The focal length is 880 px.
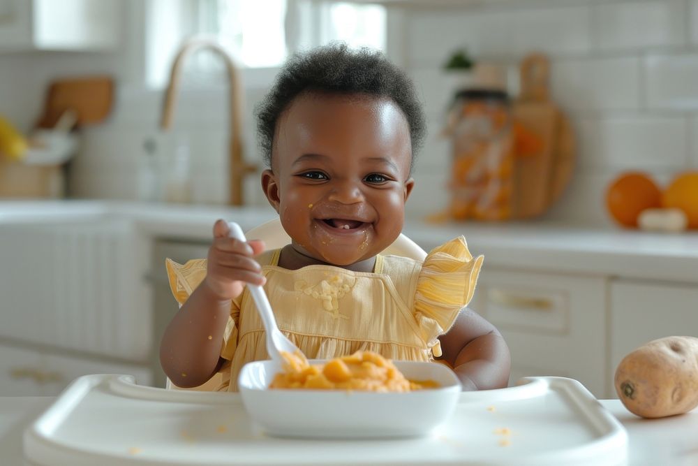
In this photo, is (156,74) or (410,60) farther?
(156,74)

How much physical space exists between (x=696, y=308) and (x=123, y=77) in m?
2.45

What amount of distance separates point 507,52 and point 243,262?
179 centimetres

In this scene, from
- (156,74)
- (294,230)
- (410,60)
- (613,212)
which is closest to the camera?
(294,230)

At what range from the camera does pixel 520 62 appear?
2361 millimetres

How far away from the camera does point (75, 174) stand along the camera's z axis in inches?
140

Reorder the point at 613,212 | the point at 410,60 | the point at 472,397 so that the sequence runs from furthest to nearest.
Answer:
the point at 410,60 → the point at 613,212 → the point at 472,397

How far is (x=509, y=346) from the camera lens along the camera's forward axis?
1.77 m

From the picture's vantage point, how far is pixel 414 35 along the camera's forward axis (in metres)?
2.56

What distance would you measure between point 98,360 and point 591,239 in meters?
1.44

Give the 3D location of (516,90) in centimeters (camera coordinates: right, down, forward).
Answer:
(45, -38, 238)

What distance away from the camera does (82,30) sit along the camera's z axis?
10.6 feet

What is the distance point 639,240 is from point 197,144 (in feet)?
5.97

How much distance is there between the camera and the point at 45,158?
3.36m

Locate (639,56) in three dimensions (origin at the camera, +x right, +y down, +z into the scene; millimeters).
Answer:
(720, -437, 2184)

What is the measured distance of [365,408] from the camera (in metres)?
0.58

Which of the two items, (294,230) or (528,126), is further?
(528,126)

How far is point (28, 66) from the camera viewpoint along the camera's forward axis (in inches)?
142

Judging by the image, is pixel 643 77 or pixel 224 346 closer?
pixel 224 346

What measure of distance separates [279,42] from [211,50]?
0.83ft

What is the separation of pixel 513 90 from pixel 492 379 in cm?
160

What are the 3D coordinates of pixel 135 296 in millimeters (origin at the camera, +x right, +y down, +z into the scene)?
(-567, 169, 2342)

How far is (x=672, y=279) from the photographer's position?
1.54 m
